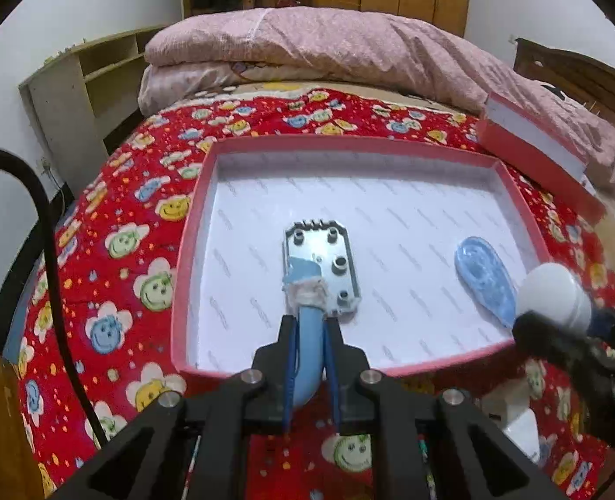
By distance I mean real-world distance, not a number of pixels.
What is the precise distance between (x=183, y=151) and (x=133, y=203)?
0.111 m

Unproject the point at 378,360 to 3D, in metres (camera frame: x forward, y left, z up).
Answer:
(0.148, -0.043, -0.067)

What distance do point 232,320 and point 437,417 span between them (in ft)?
0.417

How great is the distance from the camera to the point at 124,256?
169mm

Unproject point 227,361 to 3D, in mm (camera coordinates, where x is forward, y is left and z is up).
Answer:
(142, 47, -65)

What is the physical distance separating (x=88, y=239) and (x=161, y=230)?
0.083m

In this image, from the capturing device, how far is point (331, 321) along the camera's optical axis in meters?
0.113

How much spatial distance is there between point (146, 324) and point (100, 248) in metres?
0.086

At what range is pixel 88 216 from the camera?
0.201 m

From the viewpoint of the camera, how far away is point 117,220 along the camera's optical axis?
19.5 cm

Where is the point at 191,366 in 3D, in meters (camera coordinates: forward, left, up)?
(0.129, 0.065, -0.064)

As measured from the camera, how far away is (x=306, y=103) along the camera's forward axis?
390mm

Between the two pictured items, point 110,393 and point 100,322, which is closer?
point 110,393

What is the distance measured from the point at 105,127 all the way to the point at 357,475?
6.357 feet

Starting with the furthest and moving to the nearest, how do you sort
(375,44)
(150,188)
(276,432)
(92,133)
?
(92,133), (375,44), (150,188), (276,432)

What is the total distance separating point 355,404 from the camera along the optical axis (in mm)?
69

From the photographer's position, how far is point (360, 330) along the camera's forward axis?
6.19 inches

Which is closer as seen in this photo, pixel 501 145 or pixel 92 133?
pixel 501 145

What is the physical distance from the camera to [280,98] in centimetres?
41.3

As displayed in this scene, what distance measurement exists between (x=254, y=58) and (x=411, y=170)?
0.525 m

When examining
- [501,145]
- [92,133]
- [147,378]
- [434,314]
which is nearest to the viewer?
[147,378]

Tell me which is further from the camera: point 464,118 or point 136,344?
point 464,118

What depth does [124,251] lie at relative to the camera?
0.561ft
